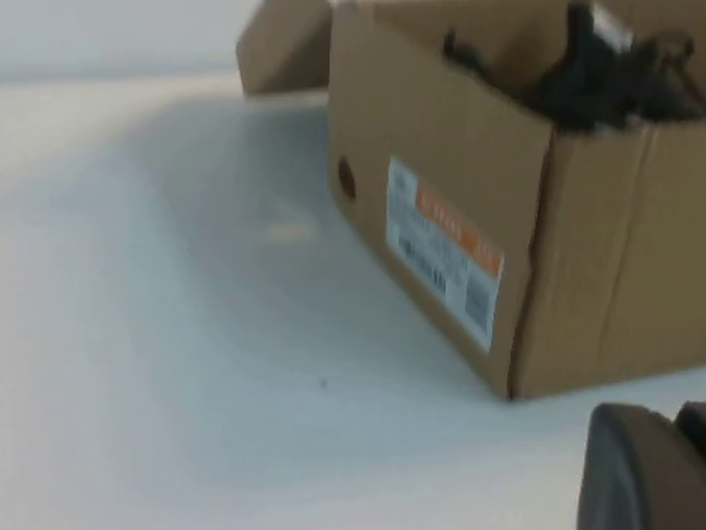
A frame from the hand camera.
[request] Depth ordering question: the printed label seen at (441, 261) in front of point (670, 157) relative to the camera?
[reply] No
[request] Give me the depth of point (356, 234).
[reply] 50.0 cm
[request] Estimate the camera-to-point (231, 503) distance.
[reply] 31.8 cm
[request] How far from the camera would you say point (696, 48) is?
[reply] 58.1 cm
